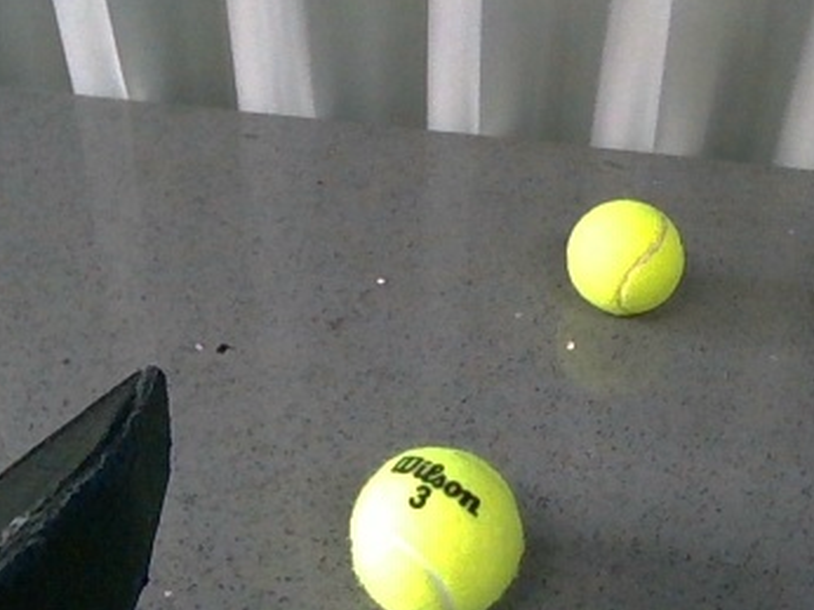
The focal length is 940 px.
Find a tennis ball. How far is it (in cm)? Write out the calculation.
Position in the image: (436, 535)
Endpoints: (373, 473), (499, 600)
Span in the image = √((499 − 373)² + (600 − 473)²) = 179 px
Physical span ≈ 6.7 cm
Depth = focal length × physical span ÷ span in the image = 940 × 6.7 ÷ 179 = 35.2 cm
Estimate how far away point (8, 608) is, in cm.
7.0
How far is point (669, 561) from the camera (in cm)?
40.4
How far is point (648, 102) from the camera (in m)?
0.707
